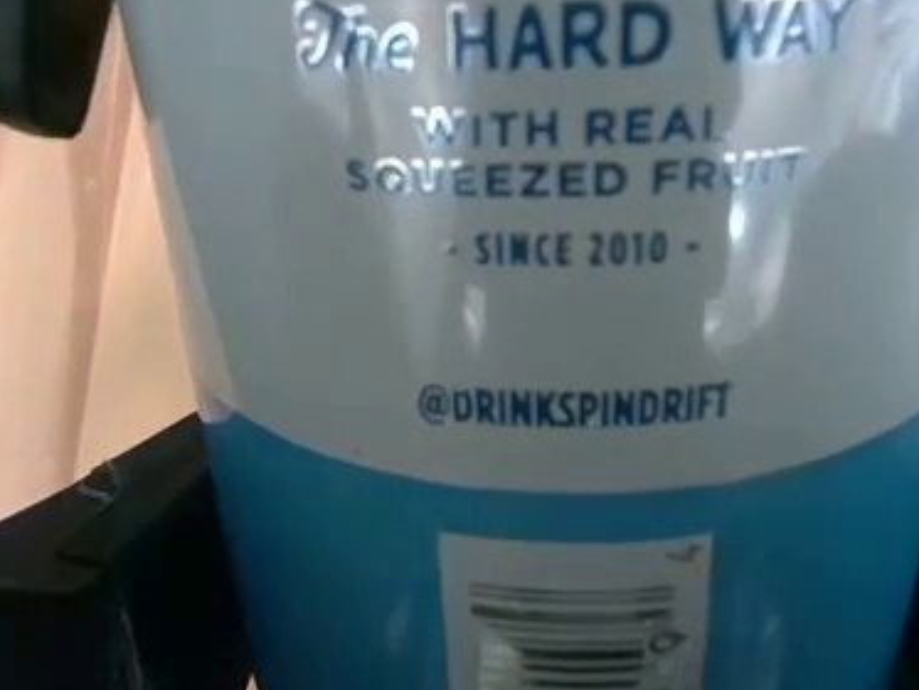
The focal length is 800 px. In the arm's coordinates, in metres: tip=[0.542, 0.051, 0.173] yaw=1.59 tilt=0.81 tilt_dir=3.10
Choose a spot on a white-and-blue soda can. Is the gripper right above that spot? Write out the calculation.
White-and-blue soda can: at (582, 77)
Spot straight below the gripper: (563, 406)
Offset right in the image ≈ -0.010 m (measured parallel to the ground, though from here the point appears right of the landing spot)
Offset up in the image ≈ -0.002 m
Image right, in the arm's axes = (cos(yaw), sin(yaw)) = (cos(1.59), sin(1.59)) = (-0.019, 1.000)
Image up, in the arm's axes = (-sin(yaw), cos(yaw)) = (-1.000, -0.019)
Move = offset right × image right + offset up × image up = -0.010 × (-0.019, 1.000) + (-0.002) × (-1.000, -0.019) = (0.002, -0.010) m
Goal = tip + move = (0.542, 0.051) + (0.002, -0.010) = (0.544, 0.041) m
Distance to move = √(0.002² + (-0.010)²) = 0.010 m
Lined up (within 0.02 m)? 0.010 < 0.02, so yes
